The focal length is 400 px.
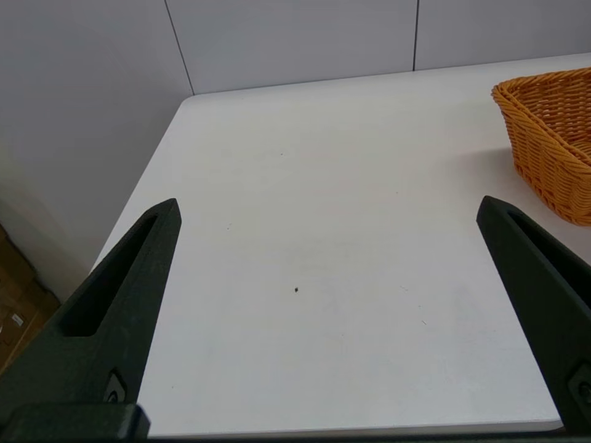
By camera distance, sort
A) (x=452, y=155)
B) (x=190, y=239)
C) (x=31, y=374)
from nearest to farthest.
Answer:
(x=31, y=374) → (x=190, y=239) → (x=452, y=155)

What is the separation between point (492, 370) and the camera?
11.32 inches

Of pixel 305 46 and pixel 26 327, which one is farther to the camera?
pixel 26 327

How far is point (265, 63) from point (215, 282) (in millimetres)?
440

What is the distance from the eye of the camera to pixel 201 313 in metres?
0.36

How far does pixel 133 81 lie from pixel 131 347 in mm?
723

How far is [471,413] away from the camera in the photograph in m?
0.27

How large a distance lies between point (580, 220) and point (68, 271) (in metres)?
1.14

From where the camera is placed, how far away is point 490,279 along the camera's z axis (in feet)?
1.14

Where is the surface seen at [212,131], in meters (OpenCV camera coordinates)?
(-0.126, -0.137, 0.607)

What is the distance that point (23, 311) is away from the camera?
3.474ft

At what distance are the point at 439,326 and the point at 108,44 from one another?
0.67 meters

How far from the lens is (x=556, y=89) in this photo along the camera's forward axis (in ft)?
1.45

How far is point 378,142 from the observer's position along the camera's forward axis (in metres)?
0.53

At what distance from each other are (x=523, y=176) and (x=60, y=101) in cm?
76.5

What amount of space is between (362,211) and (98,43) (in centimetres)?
53.9

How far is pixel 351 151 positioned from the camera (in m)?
0.52

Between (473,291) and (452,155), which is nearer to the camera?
(473,291)

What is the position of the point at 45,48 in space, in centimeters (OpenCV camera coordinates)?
(-41.5, -28.8, 67.0)

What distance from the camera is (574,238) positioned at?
36.9 cm

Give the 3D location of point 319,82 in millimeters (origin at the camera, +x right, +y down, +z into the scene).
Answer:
(41, -242, 691)

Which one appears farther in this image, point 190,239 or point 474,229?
point 190,239

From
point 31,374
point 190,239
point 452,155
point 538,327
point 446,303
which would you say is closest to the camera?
point 31,374
